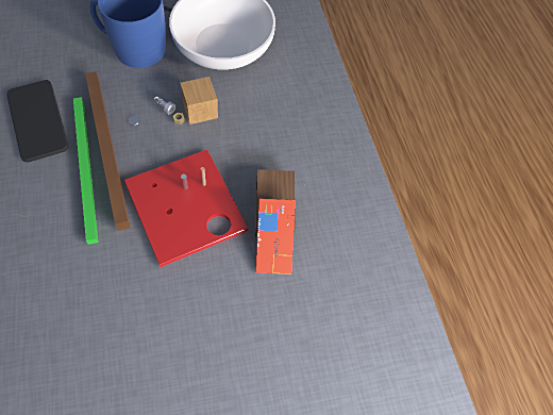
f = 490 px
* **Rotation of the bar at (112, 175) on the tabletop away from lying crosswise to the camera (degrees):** 72°
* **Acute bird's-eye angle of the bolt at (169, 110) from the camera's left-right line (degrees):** 36°
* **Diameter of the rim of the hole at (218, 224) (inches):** 1.4 inches
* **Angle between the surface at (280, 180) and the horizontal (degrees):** 0°
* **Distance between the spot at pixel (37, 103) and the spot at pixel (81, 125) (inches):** 3.5 inches
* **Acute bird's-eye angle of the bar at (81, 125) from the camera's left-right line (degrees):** 75°
